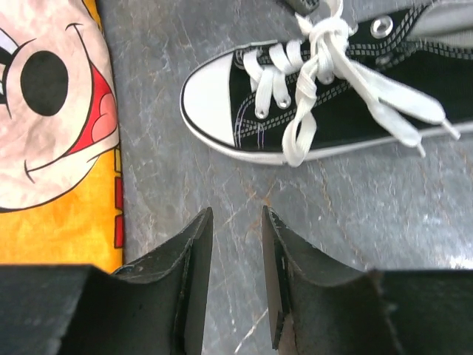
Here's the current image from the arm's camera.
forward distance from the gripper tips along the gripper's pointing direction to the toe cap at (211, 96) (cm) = 11
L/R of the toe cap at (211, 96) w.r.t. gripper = left
